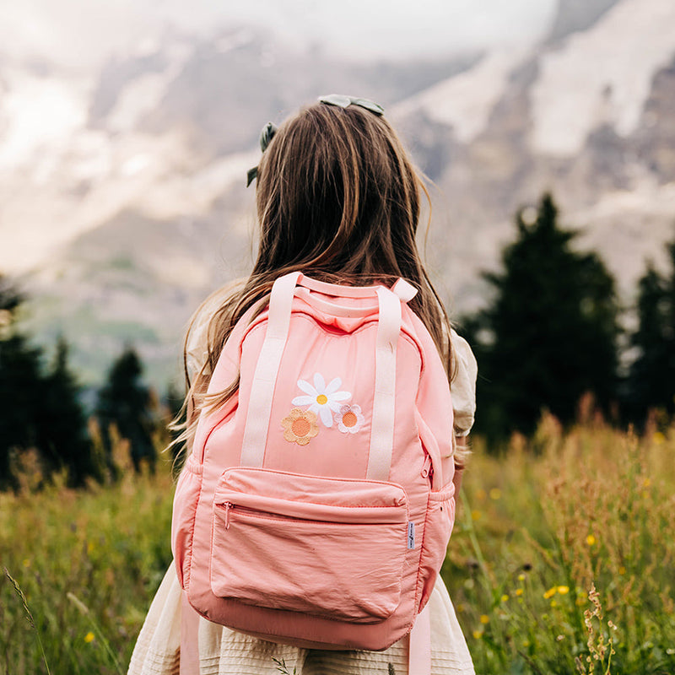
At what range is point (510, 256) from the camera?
25.5 meters

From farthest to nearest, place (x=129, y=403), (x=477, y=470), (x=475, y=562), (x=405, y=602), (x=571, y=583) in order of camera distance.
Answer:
(x=129, y=403) → (x=477, y=470) → (x=475, y=562) → (x=571, y=583) → (x=405, y=602)

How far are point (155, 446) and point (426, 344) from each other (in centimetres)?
285

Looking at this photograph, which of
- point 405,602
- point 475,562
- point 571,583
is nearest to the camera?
point 405,602

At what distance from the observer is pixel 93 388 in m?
24.2

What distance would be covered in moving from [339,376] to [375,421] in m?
0.12

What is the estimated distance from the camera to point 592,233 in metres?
26.1

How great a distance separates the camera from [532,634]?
2.15 m

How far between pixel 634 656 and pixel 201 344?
5.46 ft

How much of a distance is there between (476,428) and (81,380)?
45.0 ft

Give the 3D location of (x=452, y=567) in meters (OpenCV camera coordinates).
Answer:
(0.68, 1.35, 3.74)

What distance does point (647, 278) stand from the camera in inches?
1043

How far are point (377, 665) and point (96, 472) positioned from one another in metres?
5.69

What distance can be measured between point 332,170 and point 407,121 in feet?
2.26

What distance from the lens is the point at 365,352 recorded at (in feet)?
4.30

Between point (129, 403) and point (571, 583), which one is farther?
point (129, 403)

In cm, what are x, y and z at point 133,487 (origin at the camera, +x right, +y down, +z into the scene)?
(-130, 96, 407)

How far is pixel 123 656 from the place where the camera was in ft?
7.47

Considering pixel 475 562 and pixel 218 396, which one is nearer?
pixel 218 396

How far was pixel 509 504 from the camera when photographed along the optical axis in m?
4.85

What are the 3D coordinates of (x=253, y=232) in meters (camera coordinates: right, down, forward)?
(-0.24, -0.30, 1.81)

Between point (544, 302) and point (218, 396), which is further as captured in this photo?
point (544, 302)

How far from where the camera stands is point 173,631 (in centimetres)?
159
